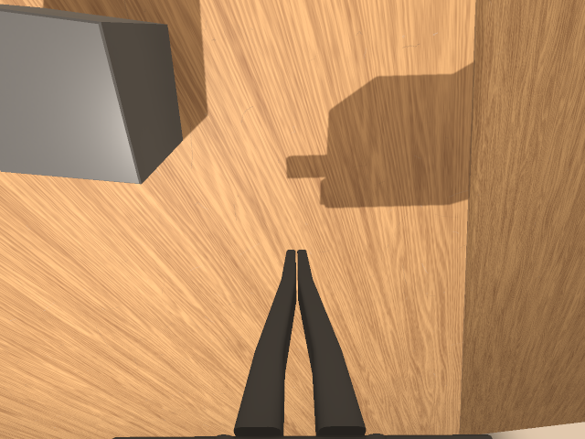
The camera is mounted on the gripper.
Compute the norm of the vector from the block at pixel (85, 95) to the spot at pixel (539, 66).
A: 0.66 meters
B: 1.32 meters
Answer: B
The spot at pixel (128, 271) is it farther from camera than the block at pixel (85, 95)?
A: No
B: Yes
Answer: B
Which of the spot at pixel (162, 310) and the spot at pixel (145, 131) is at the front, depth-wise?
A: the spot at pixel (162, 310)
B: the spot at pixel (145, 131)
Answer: B
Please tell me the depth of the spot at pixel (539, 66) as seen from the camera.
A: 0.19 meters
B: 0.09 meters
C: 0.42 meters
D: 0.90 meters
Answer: D
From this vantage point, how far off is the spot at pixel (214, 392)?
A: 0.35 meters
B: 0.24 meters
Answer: A
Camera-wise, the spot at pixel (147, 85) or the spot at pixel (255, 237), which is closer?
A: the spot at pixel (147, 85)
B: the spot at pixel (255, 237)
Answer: A
